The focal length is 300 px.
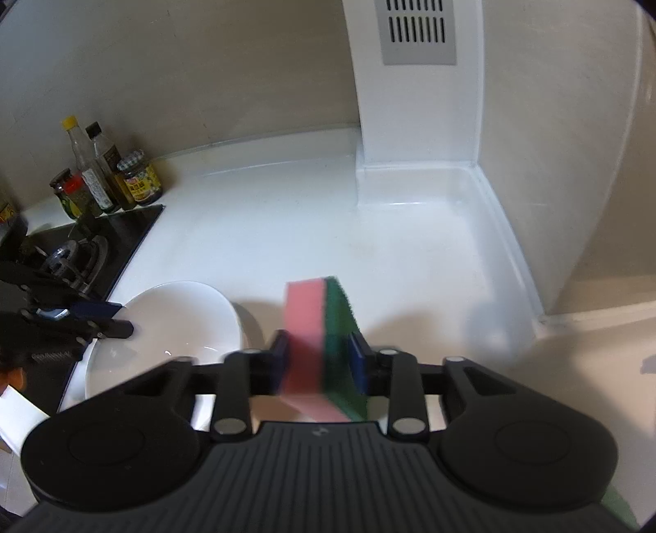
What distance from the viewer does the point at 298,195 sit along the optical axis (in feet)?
1.44

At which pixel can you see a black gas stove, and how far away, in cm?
(78,254), 39.5 cm

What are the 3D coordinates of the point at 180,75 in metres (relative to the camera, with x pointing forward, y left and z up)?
(0.410, 0.245, 0.324)

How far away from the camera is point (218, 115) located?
470 millimetres

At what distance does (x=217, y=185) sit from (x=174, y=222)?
105 millimetres

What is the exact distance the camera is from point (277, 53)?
1.257 ft

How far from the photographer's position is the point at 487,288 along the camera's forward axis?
0.28 metres

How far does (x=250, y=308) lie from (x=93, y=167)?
470 mm

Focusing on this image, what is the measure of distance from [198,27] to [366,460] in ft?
1.80

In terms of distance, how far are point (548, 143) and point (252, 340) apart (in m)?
0.30

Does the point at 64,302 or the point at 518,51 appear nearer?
the point at 518,51

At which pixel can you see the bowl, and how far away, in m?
(164, 328), 0.256 m

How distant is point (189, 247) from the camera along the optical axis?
402 millimetres

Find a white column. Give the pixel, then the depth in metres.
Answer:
(413,102), 0.294 metres

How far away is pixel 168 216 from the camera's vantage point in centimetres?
47.3

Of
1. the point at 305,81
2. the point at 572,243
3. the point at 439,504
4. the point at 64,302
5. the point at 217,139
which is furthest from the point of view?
the point at 217,139

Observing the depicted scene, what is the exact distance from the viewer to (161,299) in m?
0.25

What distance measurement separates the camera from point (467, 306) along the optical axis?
26.9cm

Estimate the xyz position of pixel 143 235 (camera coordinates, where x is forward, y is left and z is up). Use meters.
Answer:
(0.446, 0.298, 0.047)

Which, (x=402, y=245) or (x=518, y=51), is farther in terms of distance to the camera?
(x=402, y=245)
